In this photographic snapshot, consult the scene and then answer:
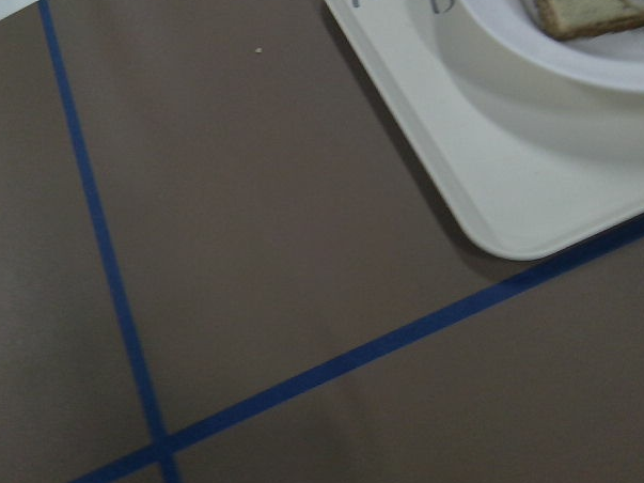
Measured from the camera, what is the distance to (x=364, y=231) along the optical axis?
302mm

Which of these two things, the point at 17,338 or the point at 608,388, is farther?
the point at 17,338

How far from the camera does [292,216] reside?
0.316 m

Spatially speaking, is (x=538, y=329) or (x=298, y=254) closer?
(x=538, y=329)

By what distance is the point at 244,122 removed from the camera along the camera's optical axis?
0.347 meters

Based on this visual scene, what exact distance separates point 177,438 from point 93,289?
0.116 metres

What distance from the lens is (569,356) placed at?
0.844ft

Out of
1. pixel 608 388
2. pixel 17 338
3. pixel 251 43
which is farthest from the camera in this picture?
pixel 251 43

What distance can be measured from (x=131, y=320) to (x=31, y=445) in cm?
9.6

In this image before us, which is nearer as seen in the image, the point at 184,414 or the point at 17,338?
the point at 184,414

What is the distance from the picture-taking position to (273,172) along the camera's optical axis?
0.329 meters

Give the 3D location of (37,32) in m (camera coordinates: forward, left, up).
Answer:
(0.424, 0.245, 0.180)

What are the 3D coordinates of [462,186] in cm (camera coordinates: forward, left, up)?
(29.6, -8.4, 3.3)

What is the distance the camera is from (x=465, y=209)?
0.935 feet

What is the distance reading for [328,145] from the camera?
327 mm

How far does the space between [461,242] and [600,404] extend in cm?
10.7

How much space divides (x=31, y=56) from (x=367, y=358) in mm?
376

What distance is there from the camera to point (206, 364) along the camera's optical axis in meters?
0.296

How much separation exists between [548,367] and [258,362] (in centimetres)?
15.7

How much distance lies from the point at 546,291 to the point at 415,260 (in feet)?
0.234

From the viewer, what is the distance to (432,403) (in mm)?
264

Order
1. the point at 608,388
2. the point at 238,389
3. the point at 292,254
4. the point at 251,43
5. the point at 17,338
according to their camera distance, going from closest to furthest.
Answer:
the point at 608,388 < the point at 238,389 < the point at 292,254 < the point at 17,338 < the point at 251,43

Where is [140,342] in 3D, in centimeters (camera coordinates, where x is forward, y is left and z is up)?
(31.0, 11.4, -6.3)
